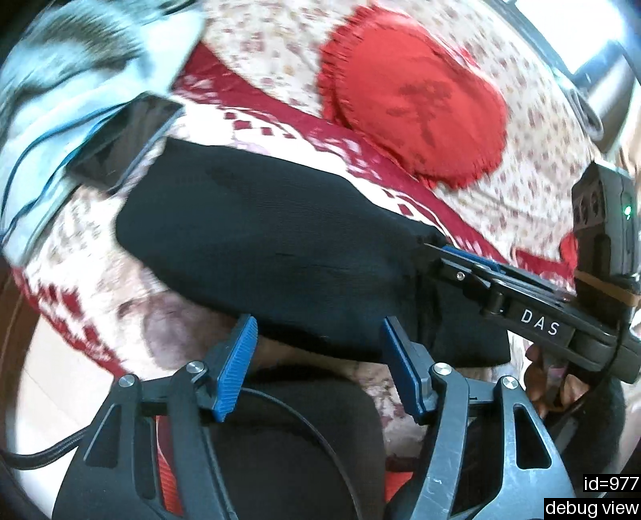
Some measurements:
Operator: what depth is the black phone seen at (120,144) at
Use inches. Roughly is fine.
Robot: 6 in.
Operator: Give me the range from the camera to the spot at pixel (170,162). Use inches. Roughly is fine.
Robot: 6 in.
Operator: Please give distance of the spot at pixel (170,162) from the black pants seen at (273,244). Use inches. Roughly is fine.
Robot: 4 in.
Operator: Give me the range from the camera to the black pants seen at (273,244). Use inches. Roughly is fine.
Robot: 6 in.
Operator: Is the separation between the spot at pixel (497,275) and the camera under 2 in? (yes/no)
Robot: No.
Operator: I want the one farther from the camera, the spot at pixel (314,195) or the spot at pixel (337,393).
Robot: The spot at pixel (314,195).
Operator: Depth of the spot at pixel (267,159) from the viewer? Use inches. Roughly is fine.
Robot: 7 in.
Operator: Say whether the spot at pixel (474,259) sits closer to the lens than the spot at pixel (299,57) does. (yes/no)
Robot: Yes.
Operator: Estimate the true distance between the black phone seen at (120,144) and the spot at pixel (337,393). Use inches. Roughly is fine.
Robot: 12 in.
